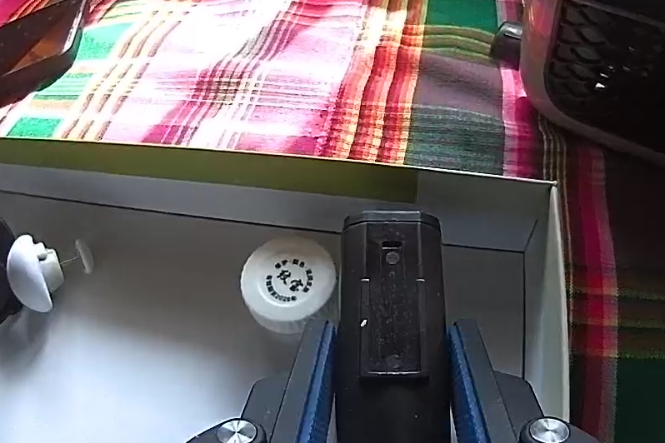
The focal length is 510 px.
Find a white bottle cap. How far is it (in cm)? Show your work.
Pixel: (289, 276)
Edge pixels: (252, 316), (321, 247)
Apparent size = sqrt((321 - 252)^2 + (316 - 247)^2) = 98 px
Physical size ≈ 2.7 cm
Depth = focal length * physical size / apparent size = 510 * 2.7 / 98 = 14.1 cm
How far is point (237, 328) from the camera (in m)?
0.14
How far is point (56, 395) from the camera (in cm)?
13.0
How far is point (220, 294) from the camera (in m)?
0.15
